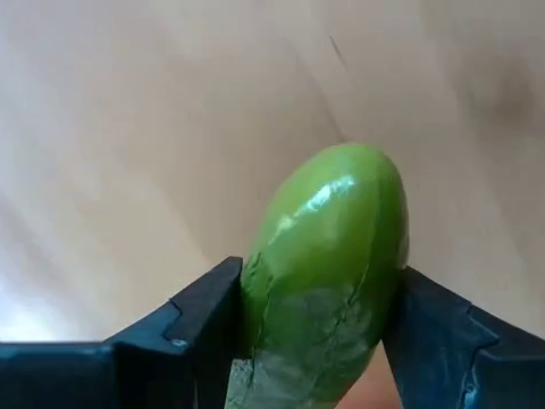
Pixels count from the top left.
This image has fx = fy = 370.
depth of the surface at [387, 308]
8.4 centimetres
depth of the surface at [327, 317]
7.9 centimetres
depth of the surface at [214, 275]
8.8 centimetres
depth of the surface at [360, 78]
15.4 centimetres
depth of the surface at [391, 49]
14.7 centimetres
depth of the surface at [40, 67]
18.0 centimetres
